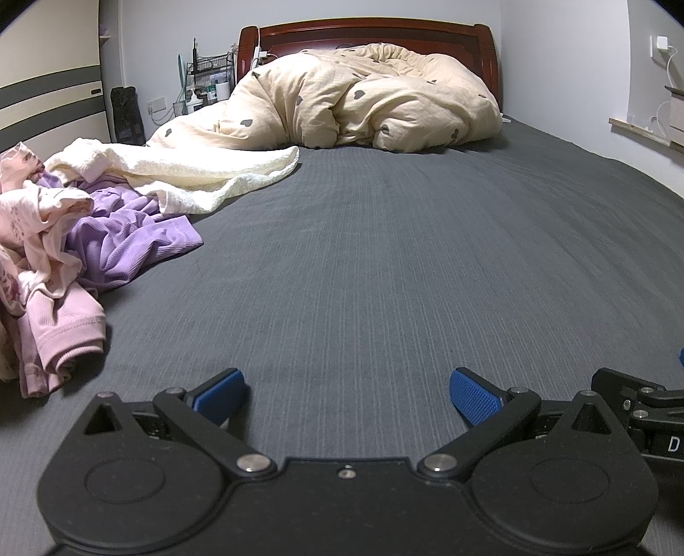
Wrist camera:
the dark grey striped sheet at (384,256) depth estimate: 25.0cm
lens-to-cream textured garment at (192,170) distance: 35.6cm
line length the dark red wooden headboard at (367,31) to the dark grey striped sheet at (384,256): 174.6cm
